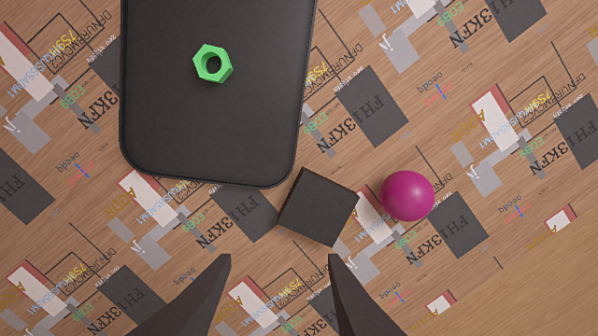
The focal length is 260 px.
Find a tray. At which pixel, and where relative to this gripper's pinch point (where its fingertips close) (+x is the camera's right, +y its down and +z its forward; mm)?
[208,114], offset (-87, -116, 124)

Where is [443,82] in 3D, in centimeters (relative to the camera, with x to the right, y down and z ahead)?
(16.3, -9.7, 29.0)

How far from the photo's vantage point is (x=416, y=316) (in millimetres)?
345

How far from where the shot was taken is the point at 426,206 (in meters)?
0.257

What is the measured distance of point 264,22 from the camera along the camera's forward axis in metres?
0.267

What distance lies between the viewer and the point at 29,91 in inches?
10.70

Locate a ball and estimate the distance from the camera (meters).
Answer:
(406, 196), 0.256 meters

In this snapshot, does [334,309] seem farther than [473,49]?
Yes

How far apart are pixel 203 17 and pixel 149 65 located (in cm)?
7.6

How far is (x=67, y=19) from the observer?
0.261 meters

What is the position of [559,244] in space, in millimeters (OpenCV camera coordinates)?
(1390, 407, 1366)

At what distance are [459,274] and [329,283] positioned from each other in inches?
6.76

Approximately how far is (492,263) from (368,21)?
1.116ft

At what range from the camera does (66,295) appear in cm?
31.6

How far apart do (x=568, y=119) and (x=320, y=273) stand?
352mm

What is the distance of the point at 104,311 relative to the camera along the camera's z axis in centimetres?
32.3

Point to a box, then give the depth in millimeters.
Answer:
[317, 207], 283 millimeters

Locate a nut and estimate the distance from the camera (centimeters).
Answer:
(204, 59), 26.2 centimeters

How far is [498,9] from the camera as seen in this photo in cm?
27.8

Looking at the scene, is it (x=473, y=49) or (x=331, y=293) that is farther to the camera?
(x=331, y=293)
